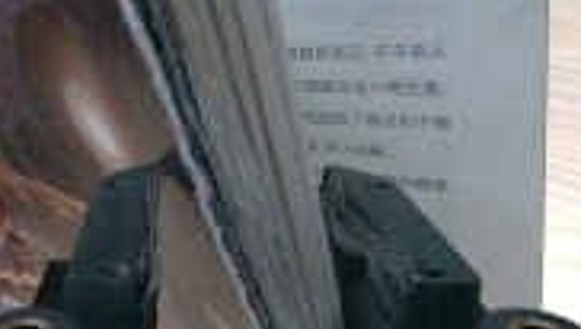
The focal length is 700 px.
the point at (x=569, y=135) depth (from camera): 13.4 in.
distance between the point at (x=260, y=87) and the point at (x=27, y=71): 2.3 in.
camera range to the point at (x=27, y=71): 4.5 in.
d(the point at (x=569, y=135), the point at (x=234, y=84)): 11.8 in.
